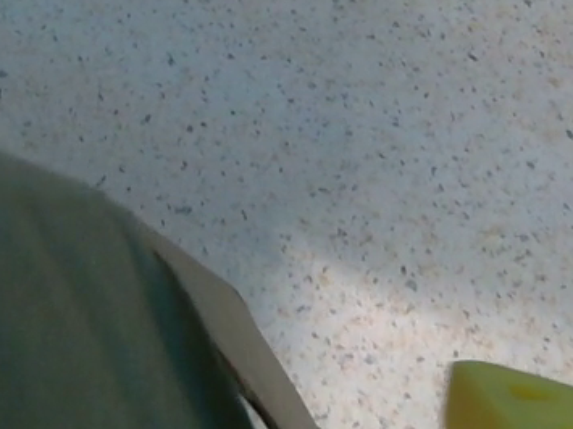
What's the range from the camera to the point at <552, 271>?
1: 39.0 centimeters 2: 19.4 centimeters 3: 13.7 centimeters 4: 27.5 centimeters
4
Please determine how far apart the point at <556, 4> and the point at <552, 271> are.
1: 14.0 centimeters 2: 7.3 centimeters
1
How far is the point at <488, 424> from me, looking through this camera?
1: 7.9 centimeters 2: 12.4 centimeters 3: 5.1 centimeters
1
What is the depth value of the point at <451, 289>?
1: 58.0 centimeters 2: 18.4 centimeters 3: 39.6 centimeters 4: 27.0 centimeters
4
